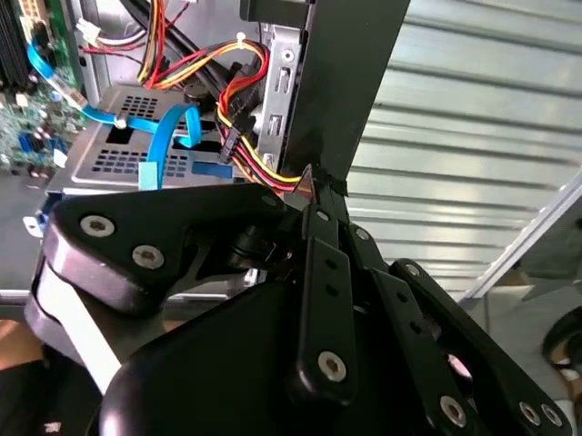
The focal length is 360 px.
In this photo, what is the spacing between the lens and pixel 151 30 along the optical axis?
0.716 ft

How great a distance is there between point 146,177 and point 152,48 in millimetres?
112

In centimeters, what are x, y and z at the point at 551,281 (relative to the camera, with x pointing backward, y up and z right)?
(-214.6, -39.3, 157.9)

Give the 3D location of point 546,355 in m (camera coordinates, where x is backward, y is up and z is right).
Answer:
(-2.123, -0.834, 1.535)

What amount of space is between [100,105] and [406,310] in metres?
0.287

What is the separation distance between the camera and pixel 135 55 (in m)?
0.292

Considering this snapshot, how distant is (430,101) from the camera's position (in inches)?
14.20

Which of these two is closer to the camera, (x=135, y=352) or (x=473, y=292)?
(x=135, y=352)

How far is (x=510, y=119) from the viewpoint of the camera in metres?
0.385

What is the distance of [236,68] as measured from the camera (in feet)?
0.973

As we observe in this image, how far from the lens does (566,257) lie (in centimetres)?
203.0

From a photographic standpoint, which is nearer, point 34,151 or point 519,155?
point 34,151

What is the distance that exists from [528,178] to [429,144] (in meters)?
0.158

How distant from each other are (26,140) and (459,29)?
15.59 inches

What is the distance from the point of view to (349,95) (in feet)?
0.520

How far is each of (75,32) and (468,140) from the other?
39.1 centimetres

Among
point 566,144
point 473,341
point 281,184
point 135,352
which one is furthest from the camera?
point 566,144

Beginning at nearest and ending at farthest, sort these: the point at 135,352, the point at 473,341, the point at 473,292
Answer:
the point at 135,352 < the point at 473,341 < the point at 473,292

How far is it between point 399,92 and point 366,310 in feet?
1.003

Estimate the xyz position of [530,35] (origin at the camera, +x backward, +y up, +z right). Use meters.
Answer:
(-0.321, 0.163, 0.217)

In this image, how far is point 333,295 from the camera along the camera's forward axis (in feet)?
0.276

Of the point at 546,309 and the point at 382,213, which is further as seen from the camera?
the point at 546,309

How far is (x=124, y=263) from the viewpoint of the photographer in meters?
0.069
